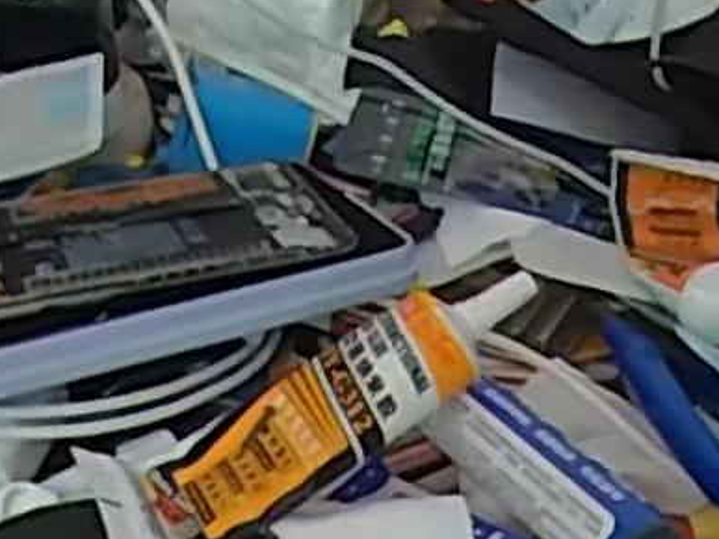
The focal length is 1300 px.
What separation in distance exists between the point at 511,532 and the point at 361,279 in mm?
104

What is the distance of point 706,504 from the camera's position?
34.9 cm

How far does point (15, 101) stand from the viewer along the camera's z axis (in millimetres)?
486

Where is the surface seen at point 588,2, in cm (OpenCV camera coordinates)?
(11.4, -13.3, 65.7)

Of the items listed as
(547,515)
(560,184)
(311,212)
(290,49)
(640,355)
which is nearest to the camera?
(547,515)

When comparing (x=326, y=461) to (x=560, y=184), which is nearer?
(x=326, y=461)

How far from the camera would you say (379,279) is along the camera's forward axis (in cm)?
40.8

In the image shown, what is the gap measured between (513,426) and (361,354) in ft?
0.150

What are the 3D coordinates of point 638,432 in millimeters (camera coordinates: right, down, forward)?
(81, 47, 381)

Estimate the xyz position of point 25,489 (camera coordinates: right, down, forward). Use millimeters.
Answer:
(-94, 62, 359)

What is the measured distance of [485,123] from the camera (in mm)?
513

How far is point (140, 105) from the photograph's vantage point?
602mm

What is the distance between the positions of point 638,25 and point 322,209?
24.9 centimetres

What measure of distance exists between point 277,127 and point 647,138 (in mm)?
146

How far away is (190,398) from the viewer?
1.352ft

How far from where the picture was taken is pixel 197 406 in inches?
16.27

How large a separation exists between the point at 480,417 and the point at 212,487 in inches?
2.97

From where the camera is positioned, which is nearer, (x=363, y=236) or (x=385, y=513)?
(x=385, y=513)

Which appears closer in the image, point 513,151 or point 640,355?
point 640,355

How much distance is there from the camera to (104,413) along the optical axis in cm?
38.9

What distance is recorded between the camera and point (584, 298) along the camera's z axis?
0.441 metres

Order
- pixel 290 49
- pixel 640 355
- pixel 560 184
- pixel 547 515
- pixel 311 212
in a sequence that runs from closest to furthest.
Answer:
pixel 547 515
pixel 640 355
pixel 311 212
pixel 560 184
pixel 290 49
